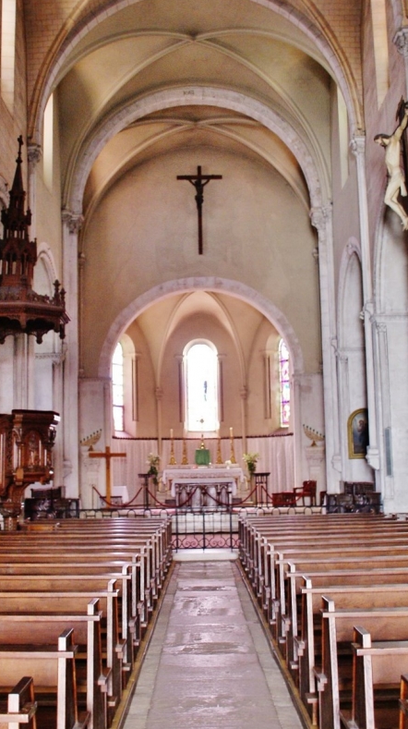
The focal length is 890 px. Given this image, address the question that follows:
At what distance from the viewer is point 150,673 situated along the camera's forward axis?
6.73 metres

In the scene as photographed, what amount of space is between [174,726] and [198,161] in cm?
2360

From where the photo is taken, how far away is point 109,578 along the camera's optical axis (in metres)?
5.74

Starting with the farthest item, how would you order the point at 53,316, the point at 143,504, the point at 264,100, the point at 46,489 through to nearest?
the point at 143,504 → the point at 264,100 → the point at 46,489 → the point at 53,316

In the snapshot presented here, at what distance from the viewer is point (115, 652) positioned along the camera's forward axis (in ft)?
18.7

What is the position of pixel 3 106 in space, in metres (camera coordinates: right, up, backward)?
(-3.51, 4.50, -15.39)

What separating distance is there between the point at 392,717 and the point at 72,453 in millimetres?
18733

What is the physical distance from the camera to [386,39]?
16.0 meters

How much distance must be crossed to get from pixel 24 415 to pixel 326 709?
7.81 m

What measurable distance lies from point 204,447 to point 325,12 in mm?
17054

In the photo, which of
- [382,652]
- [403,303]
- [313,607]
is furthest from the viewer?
[403,303]

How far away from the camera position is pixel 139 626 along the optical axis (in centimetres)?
794

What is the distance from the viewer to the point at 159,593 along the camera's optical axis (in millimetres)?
10837

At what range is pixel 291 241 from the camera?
86.5 feet

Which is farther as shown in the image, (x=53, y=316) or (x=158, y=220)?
(x=158, y=220)

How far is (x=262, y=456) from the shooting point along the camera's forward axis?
100ft

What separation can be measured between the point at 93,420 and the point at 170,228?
20.8 ft

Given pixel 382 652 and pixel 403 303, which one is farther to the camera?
pixel 403 303

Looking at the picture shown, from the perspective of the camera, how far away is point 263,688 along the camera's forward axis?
6.13 meters

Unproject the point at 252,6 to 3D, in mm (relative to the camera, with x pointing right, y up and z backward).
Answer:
(1110, 8196, -20284)

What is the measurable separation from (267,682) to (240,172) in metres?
22.4

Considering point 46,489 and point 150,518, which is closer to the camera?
point 150,518

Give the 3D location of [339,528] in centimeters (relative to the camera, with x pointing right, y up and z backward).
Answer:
(157, -190, -1035)
